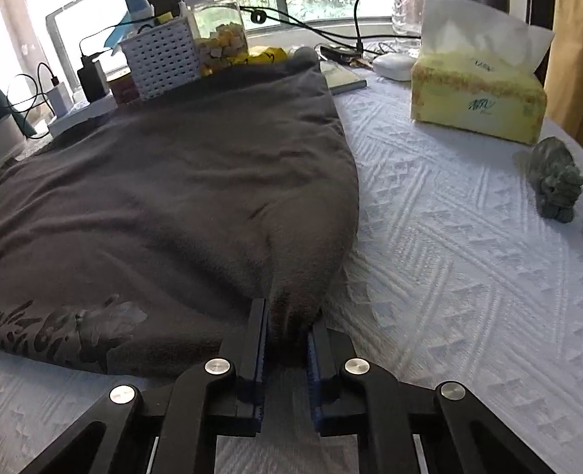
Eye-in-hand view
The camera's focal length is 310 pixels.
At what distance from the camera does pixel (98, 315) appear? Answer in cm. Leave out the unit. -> 15.6
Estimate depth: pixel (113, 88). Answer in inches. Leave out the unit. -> 14.8
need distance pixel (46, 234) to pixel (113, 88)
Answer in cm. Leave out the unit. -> 27.2
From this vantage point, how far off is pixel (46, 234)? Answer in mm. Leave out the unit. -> 221
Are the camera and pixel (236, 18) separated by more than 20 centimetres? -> yes
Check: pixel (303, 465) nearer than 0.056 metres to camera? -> no
